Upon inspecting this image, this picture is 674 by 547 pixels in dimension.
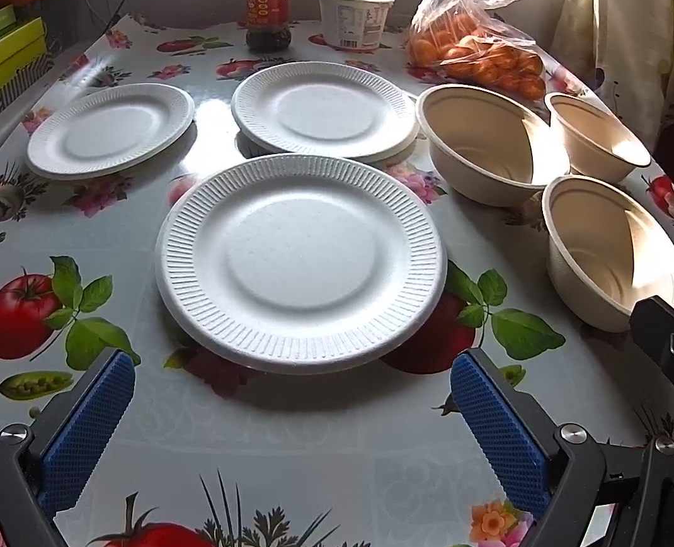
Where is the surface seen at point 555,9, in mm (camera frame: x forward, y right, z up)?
(632, 533, 584)

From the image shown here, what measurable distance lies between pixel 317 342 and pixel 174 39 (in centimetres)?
60.1

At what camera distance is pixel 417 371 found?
0.637ft

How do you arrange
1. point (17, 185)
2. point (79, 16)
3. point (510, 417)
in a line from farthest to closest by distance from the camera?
point (79, 16), point (17, 185), point (510, 417)

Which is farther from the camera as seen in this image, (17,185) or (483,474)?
(17,185)

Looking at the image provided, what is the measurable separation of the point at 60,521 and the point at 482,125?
40.7cm

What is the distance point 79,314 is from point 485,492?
24.2cm

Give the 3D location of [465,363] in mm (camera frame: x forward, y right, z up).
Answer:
(108, 38, -27)

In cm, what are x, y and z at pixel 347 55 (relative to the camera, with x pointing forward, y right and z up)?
(48.7, 2.2, 30.8)

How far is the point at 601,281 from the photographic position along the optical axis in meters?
0.244

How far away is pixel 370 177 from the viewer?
276mm

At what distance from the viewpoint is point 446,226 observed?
266 millimetres

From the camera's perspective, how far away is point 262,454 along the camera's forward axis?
0.526 ft

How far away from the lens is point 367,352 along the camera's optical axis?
0.609 feet

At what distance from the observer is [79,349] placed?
17.9 cm

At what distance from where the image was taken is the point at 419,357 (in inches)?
7.87

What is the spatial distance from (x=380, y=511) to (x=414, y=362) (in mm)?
79

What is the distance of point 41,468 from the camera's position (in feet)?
0.176

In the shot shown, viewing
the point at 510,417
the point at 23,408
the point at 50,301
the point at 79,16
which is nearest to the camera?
the point at 510,417

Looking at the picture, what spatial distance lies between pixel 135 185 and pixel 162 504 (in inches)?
9.25

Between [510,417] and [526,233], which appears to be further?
[526,233]

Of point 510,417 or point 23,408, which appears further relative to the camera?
point 23,408

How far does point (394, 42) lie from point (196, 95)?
14.31 inches
